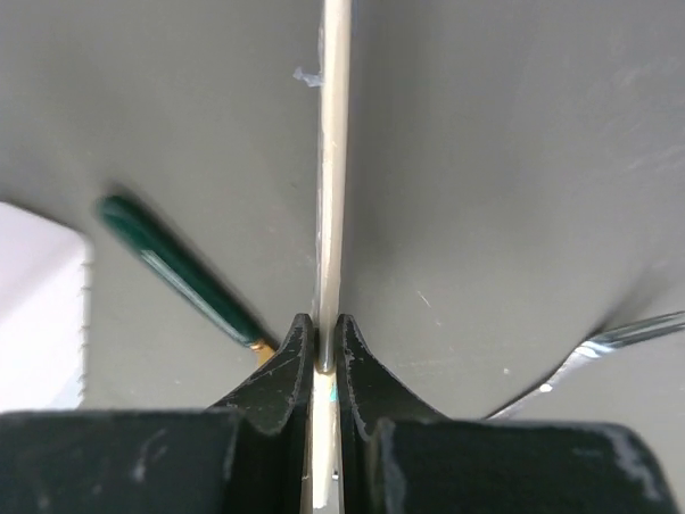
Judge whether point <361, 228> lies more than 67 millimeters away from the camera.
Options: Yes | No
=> Yes
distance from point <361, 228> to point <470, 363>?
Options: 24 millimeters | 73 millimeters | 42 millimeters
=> 73 millimeters
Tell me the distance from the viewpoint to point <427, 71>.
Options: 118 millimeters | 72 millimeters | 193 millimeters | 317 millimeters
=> 118 millimeters
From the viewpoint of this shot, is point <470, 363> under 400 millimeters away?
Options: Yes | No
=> Yes
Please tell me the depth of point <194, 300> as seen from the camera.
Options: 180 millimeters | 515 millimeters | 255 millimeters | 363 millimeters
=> 180 millimeters
